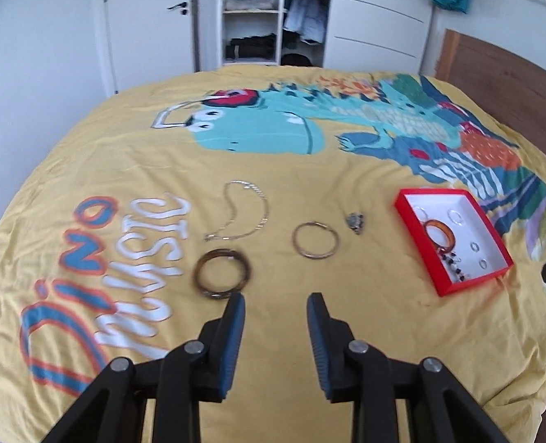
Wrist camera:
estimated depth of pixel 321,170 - 49 cm.
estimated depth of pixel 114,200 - 41 cm.
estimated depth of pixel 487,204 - 46 cm.
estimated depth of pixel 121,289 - 28 cm.
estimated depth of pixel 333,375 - 7 cm.
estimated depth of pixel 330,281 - 33 cm.
